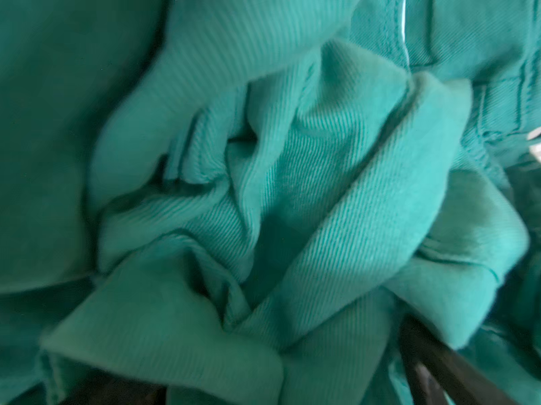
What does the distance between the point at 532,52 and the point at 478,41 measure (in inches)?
1.00

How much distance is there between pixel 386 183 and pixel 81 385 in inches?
4.15

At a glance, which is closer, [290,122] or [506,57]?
[290,122]

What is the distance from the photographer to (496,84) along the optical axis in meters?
0.100

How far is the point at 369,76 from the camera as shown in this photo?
72 mm

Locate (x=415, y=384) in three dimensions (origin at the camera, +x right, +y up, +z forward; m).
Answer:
(0.053, -0.062, 0.078)

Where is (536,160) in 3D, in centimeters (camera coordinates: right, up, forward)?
(15.6, 2.3, 11.9)

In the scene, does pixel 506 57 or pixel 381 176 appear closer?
pixel 381 176

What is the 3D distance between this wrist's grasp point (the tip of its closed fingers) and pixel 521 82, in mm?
155

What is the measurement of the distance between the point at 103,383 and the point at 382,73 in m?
0.119

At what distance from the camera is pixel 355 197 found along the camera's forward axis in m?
0.072

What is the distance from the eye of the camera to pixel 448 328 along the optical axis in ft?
0.228

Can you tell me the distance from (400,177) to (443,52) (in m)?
0.076

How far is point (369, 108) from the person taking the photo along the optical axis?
0.239ft

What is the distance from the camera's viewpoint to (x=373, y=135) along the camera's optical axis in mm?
74

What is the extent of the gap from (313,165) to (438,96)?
50mm

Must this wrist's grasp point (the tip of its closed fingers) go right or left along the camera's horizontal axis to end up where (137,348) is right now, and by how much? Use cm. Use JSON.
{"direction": "left", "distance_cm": 4.2}

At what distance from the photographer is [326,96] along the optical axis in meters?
0.074

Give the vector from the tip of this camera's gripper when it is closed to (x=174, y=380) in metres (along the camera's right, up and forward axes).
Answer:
(-0.033, 0.006, -0.031)

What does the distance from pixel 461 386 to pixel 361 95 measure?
8.5 centimetres

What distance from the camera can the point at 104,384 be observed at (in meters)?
0.064

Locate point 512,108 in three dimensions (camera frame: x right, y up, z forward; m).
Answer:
(0.122, 0.045, 0.103)

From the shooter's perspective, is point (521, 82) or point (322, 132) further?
point (521, 82)

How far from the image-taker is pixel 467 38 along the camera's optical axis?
0.321 feet
